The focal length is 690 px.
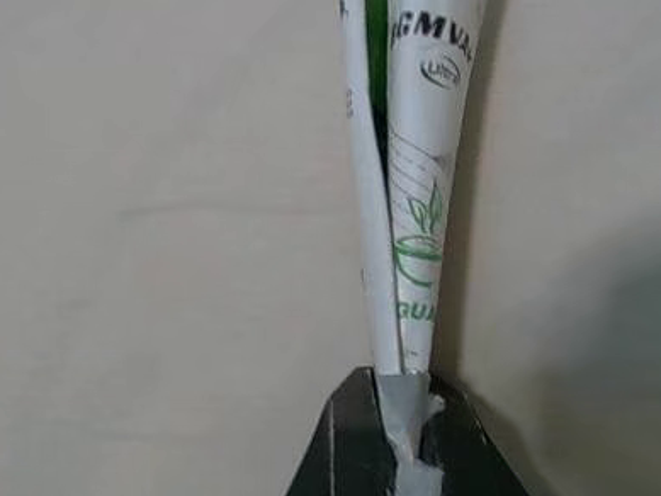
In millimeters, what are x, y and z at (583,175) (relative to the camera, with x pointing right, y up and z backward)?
(38, 11, -104)

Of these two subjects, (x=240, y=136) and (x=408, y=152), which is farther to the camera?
(x=240, y=136)

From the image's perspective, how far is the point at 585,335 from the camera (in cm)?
9.4

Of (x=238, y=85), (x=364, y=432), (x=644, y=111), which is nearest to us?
(x=364, y=432)

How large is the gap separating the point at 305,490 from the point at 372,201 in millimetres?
38

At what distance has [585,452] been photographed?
88 millimetres

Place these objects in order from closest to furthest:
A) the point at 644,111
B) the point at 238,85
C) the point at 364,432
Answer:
the point at 364,432 → the point at 644,111 → the point at 238,85

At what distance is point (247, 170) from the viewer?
0.13m

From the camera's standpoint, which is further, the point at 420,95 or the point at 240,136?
the point at 240,136

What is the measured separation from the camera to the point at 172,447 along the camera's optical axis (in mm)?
111

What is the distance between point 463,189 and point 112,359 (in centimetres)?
6.9

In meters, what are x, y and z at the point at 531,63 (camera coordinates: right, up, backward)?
(0.033, 0.030, -0.116)

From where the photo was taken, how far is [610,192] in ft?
0.33

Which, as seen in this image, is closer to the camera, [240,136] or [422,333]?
[422,333]

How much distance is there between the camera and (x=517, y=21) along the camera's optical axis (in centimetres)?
12.1

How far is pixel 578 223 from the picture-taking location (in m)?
0.10

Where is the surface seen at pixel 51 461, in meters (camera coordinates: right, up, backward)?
(-0.050, -0.038, -0.120)

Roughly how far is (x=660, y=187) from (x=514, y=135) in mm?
24

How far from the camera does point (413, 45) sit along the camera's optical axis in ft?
0.32

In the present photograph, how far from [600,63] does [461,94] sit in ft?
0.09

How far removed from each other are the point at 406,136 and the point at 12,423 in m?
0.09

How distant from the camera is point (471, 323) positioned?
10.3cm

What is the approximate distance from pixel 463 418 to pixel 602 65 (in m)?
0.06
